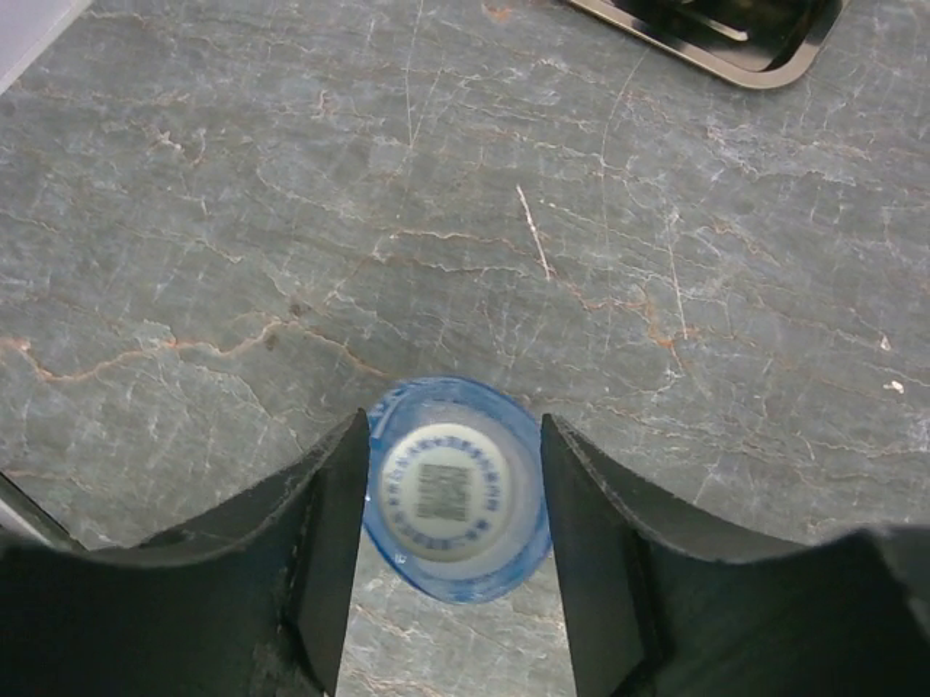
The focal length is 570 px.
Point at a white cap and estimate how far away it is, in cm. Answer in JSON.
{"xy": [443, 487], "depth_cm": 15.2}
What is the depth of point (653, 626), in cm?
6.3
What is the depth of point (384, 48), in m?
0.396
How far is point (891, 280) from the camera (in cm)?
34.1
